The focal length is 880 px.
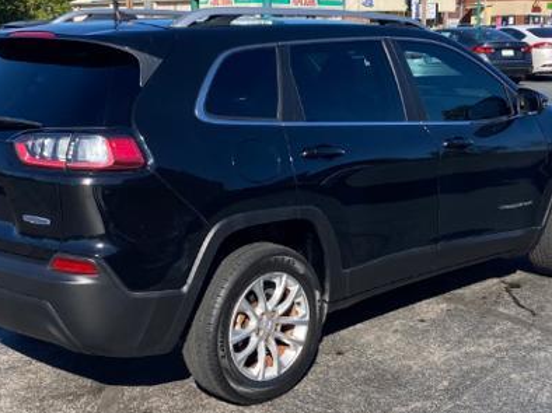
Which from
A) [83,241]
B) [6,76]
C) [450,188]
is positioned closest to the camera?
[83,241]

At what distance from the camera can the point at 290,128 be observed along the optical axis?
4165 millimetres

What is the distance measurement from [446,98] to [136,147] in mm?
2248

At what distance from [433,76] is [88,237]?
2.47m

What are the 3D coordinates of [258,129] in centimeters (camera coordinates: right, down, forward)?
(-8, -35, 403)

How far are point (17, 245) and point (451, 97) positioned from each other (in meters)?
2.71

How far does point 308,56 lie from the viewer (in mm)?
4415

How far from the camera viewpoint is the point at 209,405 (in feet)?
13.6

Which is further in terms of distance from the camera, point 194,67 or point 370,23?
point 370,23

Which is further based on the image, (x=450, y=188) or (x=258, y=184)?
(x=450, y=188)

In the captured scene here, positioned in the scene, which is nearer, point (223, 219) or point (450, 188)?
point (223, 219)

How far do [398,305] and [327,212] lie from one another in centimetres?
156

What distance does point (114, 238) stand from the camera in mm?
3531

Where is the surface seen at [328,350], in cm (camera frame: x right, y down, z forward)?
(29, 80, 484)

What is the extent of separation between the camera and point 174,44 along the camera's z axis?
386cm

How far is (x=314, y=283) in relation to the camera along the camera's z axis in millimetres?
4298

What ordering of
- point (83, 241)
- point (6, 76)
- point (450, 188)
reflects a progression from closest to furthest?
point (83, 241) < point (6, 76) < point (450, 188)

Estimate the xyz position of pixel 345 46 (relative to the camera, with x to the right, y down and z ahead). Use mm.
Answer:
(366, -843, 4620)

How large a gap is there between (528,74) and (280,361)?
2285 cm

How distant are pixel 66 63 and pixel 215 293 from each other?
4.03 ft

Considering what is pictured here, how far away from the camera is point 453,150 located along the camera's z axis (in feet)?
16.3

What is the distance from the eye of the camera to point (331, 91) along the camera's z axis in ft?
14.7

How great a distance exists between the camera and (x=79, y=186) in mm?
3483
